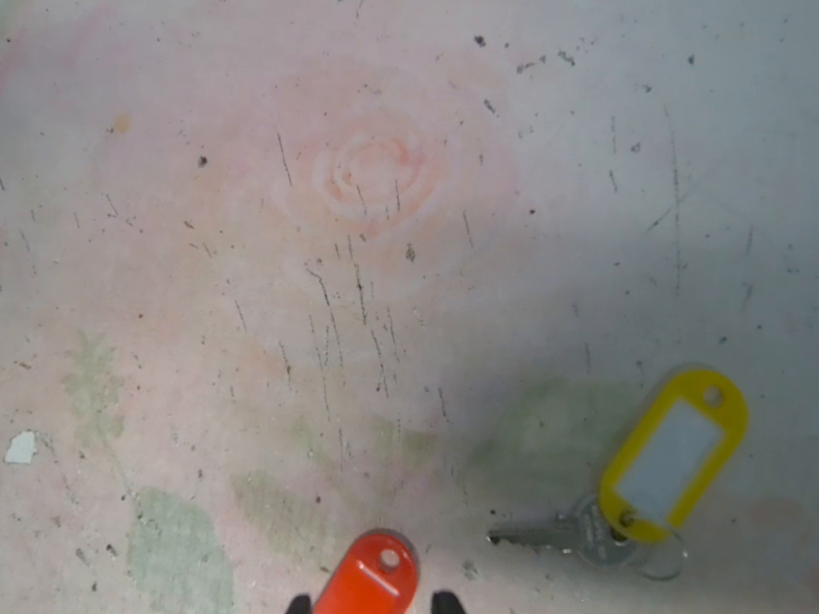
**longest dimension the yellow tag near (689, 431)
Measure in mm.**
Roughly 50 mm.

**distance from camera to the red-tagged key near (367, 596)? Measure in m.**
Close to 0.143 m.

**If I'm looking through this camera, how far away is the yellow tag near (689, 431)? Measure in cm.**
Close to 13.6 cm.

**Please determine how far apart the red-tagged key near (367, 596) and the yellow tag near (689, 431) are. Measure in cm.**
About 10.0 cm.

